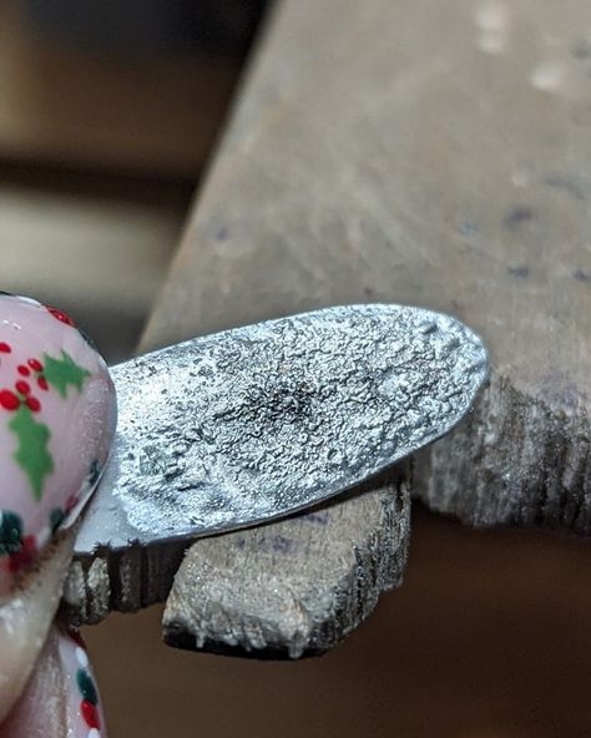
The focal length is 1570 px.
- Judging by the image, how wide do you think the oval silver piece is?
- ~0.4 in
